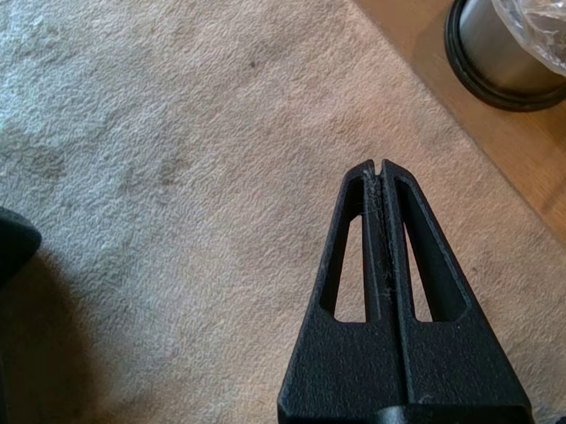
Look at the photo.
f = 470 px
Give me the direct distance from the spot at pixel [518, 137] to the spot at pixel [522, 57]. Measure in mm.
137 mm
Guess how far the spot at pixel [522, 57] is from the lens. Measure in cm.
58.0 cm
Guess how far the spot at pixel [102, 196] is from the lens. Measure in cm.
71.5 cm
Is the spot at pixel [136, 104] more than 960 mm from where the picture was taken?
No
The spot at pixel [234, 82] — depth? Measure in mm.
719 mm
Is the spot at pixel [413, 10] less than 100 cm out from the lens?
Yes
